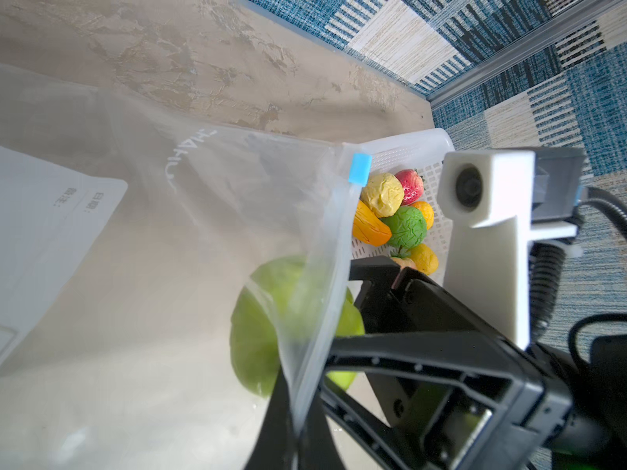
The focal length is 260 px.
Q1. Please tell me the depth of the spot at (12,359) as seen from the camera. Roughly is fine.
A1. Approximately 18 cm.

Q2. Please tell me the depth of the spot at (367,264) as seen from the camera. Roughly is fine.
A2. Approximately 17 cm.

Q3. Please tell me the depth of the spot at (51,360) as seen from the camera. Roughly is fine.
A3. Approximately 19 cm.

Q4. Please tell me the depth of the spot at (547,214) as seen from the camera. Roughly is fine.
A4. Approximately 12 cm.

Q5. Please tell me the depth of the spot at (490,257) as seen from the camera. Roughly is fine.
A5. Approximately 13 cm.

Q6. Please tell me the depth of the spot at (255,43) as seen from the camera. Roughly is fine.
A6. Approximately 37 cm.

